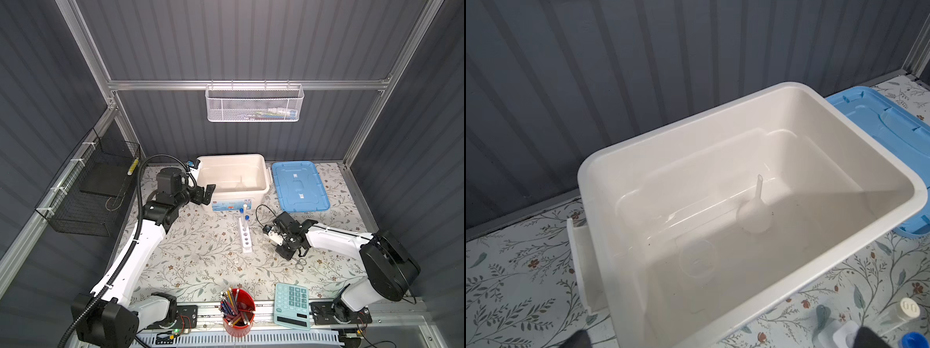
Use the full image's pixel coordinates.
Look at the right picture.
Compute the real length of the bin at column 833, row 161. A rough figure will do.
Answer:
I'd guess 345 mm.
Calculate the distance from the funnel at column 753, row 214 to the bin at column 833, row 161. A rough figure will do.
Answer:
They're about 154 mm apart.
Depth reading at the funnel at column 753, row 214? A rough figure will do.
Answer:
The camera is 457 mm from the funnel at column 753, row 214.
